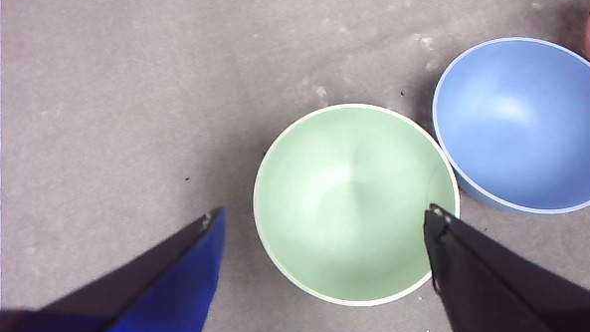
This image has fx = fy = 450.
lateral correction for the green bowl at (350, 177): right
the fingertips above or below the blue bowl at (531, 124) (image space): below
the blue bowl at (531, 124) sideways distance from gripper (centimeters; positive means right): 19.0
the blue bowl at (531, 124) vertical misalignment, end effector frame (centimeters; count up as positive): -7.0
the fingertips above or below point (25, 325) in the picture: above
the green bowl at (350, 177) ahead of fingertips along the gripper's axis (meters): 0.251
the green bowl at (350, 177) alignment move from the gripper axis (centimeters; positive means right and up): 2.2, -11.2
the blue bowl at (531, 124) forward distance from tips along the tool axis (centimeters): 27.9
